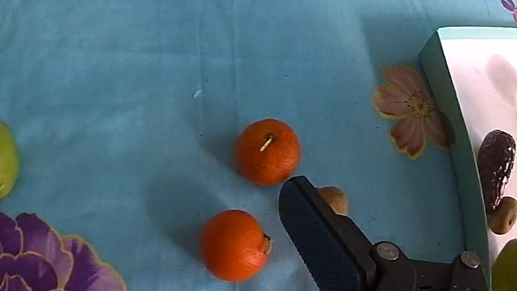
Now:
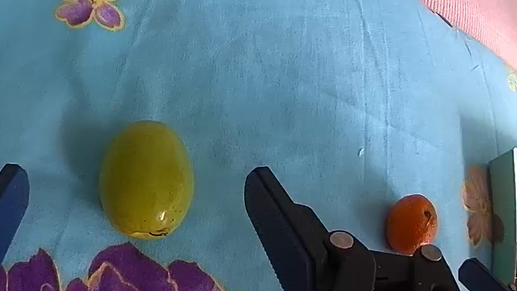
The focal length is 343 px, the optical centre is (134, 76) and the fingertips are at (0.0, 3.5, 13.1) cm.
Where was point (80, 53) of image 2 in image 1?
out of view
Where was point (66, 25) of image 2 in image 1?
out of view
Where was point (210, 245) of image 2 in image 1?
[45, 199]
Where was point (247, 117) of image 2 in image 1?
[69, 95]
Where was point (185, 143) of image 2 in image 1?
[15, 128]
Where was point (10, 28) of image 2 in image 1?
out of view
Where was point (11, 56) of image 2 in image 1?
out of view
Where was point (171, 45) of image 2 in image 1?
[12, 60]
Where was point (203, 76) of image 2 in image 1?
[34, 75]
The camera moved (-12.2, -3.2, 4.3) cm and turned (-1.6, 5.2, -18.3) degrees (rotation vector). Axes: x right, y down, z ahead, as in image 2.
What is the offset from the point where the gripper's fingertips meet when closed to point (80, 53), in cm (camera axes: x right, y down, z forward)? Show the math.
Same point in image 1: out of view, so can't triangulate
Depth ≈ 17.8 cm
Right of the camera = (x - centre x) × depth / focal length = (80 - 134) × 17.8 / 343 = -2.8 cm
Down from the camera = (y - centre y) × depth / focal length = (53 - 76) × 17.8 / 343 = -1.2 cm
Offset = (right, down, depth) - fingertips = (-2.8, -1.2, 17.8) - (0.0, 3.5, 13.1) = (-2.8, -4.7, 4.7) cm
If I closed now, would that point be between the fingertips? no
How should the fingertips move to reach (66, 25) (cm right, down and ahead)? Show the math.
Same point in image 1: out of view, so can't triangulate
Depth ≈ 18.6 cm
Right of the camera = (x - centre x) × depth / focal length = (66 - 134) × 18.6 / 343 = -3.7 cm
Down from the camera = (y - centre y) × depth / focal length = (25 - 76) × 18.6 / 343 = -2.8 cm
Offset = (right, down, depth) - fingertips = (-3.7, -2.8, 18.6) - (0.0, 3.5, 13.1) = (-3.7, -6.3, 5.5) cm
If I closed now, would that point be between the fingertips? no
